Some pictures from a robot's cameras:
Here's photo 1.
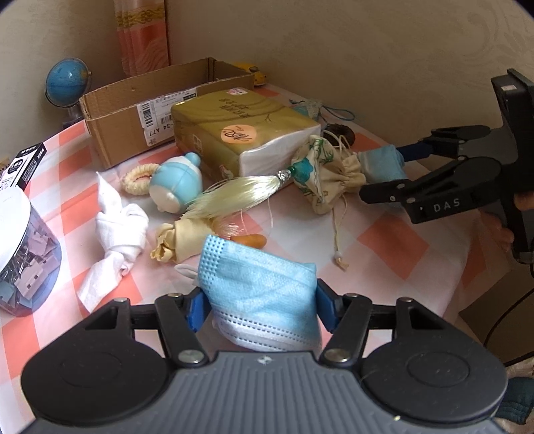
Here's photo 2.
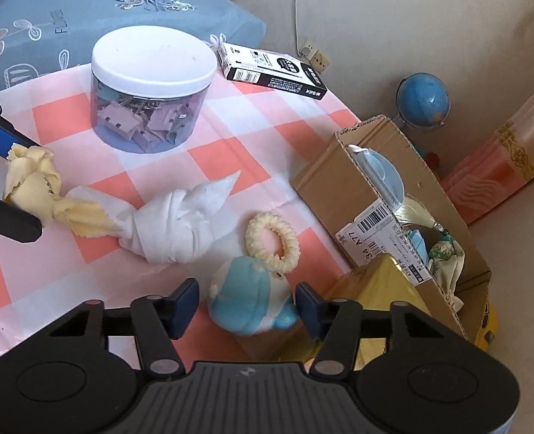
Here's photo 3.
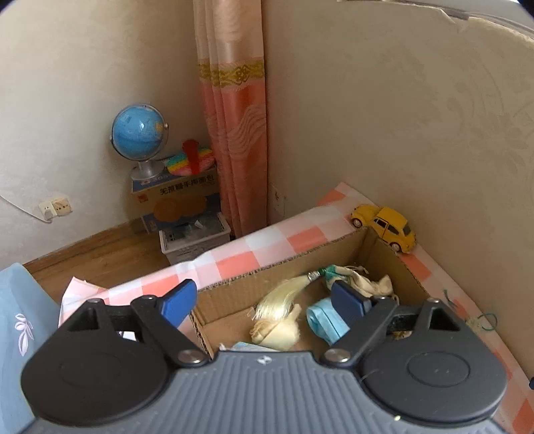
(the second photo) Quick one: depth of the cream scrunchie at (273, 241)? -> Approximately 21 cm.
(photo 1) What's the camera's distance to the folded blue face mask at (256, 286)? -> Approximately 12 cm.
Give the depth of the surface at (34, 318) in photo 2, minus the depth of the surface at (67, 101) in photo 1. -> -57 cm.
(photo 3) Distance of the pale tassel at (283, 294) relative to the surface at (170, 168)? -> Approximately 79 cm.
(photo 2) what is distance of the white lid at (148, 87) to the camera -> Approximately 15 cm.
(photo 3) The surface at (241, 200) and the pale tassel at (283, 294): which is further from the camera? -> The surface at (241, 200).
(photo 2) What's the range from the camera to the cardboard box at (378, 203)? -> Approximately 19 cm.
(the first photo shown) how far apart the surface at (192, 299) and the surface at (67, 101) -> Approximately 110 cm.
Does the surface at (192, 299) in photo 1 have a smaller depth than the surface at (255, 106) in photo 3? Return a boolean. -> True
